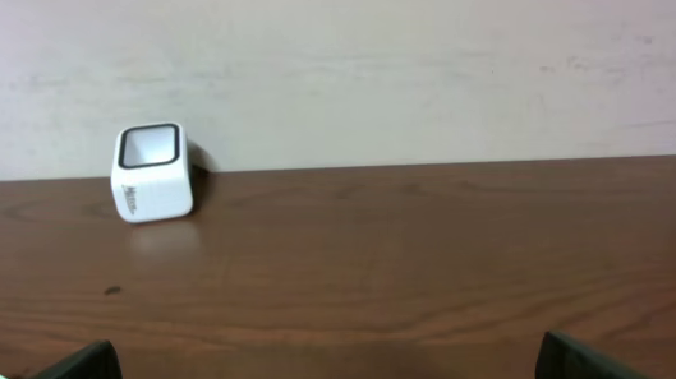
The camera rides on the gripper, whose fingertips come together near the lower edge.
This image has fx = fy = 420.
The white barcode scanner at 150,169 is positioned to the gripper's left.
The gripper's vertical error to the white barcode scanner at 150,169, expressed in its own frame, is 0.070 metres down.
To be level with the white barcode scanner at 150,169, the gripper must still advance 0.385 metres.
